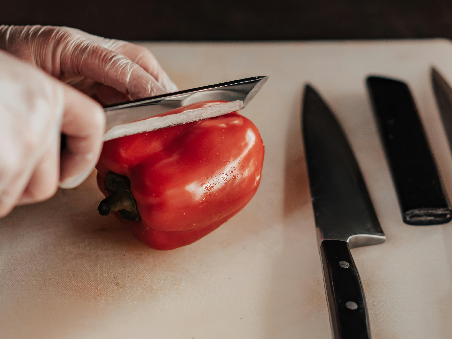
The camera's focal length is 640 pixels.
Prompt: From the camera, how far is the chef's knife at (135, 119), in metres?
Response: 0.357 m or so.

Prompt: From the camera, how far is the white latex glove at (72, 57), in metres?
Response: 0.413 m or so.

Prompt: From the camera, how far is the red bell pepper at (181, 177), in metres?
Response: 0.377 m or so.

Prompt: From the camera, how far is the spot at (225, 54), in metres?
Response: 0.543 m or so.

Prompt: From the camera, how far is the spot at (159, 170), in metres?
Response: 0.379 m or so.

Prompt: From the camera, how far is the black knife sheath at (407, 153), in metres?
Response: 0.460 m or so.

